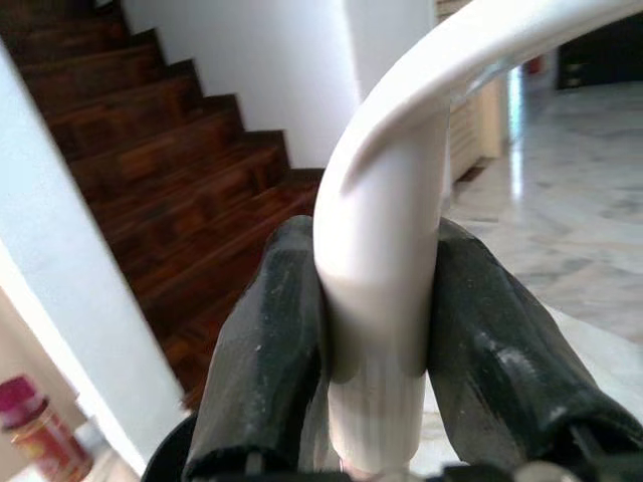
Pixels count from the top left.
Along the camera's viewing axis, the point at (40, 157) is 67 centimeters out.
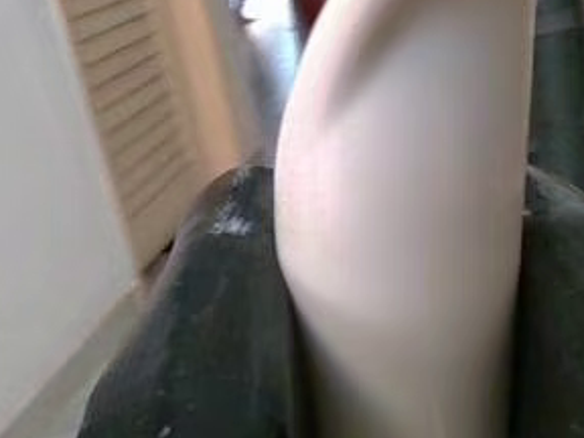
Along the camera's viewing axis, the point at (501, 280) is 7 centimeters out.
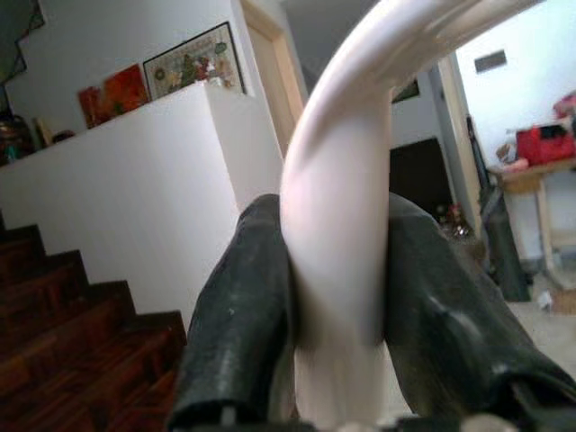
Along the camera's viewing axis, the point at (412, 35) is 9 centimeters out.
